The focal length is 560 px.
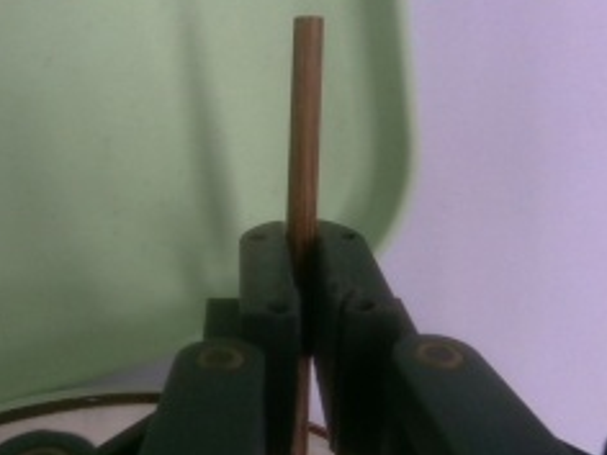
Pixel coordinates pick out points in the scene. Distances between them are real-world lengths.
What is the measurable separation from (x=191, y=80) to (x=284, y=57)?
20mm

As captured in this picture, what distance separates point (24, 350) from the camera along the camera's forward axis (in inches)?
4.21

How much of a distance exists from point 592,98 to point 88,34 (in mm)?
124

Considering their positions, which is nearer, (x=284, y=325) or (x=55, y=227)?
(x=284, y=325)

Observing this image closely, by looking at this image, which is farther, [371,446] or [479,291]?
[479,291]

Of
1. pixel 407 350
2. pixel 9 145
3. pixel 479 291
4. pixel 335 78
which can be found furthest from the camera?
pixel 479 291

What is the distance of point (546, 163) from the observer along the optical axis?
150 mm

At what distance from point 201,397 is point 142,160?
6.1cm

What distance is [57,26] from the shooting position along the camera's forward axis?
98mm

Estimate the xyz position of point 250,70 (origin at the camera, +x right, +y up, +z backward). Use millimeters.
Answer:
(-11, 32, -113)

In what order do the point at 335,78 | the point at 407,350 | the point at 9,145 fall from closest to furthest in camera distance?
1. the point at 407,350
2. the point at 9,145
3. the point at 335,78

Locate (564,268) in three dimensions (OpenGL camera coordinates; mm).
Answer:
(71, -11, -161)

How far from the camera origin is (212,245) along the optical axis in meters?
0.118

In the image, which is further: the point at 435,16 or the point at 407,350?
the point at 435,16

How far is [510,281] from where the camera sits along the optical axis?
0.154m

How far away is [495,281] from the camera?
152mm

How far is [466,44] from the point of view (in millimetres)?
133

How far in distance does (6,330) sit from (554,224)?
0.447 ft

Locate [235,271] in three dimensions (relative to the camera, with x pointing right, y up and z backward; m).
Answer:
(-0.014, -0.009, -0.110)

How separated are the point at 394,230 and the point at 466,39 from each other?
0.047 metres

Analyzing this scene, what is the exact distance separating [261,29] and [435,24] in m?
0.042

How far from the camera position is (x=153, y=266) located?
0.113 m

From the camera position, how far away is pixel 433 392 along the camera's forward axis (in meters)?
0.064
